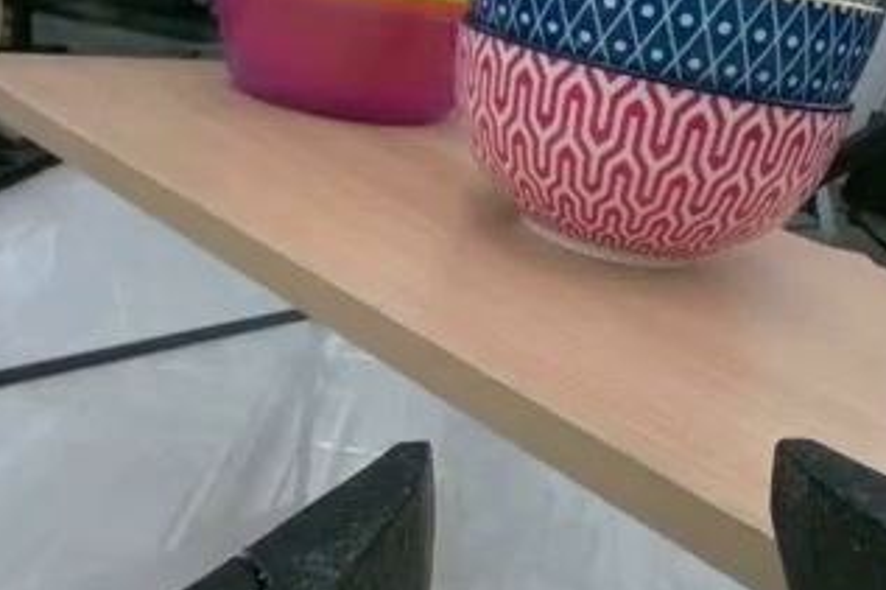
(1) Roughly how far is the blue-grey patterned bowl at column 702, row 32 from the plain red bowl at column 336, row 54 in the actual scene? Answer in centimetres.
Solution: About 17cm, straight-line.
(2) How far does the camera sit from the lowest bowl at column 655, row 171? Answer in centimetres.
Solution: Looks like 23cm.
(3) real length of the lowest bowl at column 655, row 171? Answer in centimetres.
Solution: 9cm, roughly.
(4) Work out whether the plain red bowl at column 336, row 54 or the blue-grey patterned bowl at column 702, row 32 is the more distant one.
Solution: The plain red bowl is deeper.
